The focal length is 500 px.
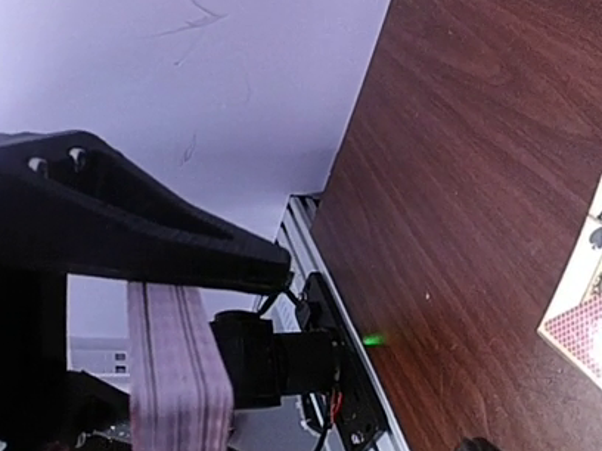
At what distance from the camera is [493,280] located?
0.312 metres

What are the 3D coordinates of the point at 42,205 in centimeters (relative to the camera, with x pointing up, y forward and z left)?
(0.4, 9.3, 5.3)

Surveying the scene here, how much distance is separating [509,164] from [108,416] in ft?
0.878

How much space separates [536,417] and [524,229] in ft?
0.377

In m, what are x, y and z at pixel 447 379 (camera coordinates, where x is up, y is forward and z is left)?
(-0.112, 0.344, -0.108)

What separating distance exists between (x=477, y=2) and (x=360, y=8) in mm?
178

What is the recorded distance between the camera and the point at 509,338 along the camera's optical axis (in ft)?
0.962

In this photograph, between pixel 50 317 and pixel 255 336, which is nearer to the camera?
pixel 50 317

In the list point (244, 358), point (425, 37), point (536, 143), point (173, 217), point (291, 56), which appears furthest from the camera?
point (291, 56)

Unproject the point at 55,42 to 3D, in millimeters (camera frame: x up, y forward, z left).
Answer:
(178, 421, 236)

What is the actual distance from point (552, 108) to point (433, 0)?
159mm

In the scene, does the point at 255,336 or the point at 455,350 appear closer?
the point at 455,350

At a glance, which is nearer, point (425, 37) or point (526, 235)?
point (526, 235)

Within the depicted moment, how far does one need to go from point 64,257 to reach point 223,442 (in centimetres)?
5.3

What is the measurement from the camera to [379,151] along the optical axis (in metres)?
0.447

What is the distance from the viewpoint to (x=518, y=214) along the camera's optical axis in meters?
0.293

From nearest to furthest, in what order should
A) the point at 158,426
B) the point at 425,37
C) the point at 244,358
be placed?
the point at 158,426 < the point at 425,37 < the point at 244,358

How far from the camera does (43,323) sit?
0.146 m

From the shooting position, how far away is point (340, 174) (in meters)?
0.514

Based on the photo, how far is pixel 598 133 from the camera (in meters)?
0.237

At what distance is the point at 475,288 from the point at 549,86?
141 millimetres

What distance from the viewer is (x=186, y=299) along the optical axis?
0.099 m

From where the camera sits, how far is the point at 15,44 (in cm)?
41.0
